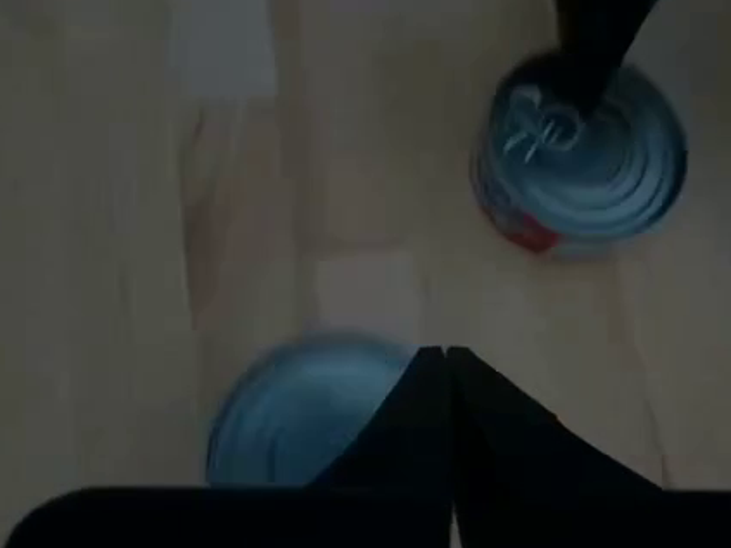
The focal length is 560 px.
Between the point at (441,469) and the point at (690,192), the greater distance from the camera belongs to the point at (690,192).
The camera is separated from the point at (664,192) by 8.6 inches.
A straight line from the point at (712,429) to the point at (690,192) would be 4.3 inches long.
The point at (712,429) sits 9.1 inches from the camera.
